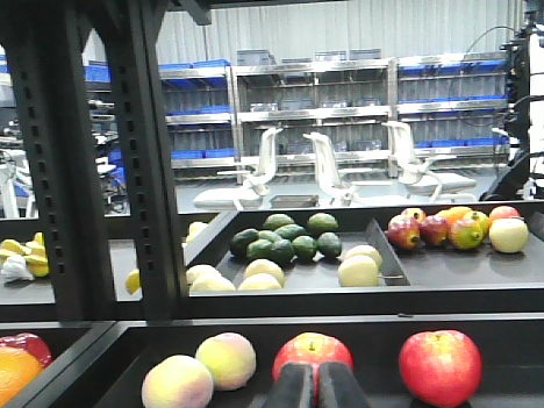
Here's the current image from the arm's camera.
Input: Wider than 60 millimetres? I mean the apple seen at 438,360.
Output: Yes.
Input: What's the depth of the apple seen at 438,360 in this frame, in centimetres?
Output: From the viewpoint of this photo, the apple seen at 438,360 is 67.1 centimetres away.
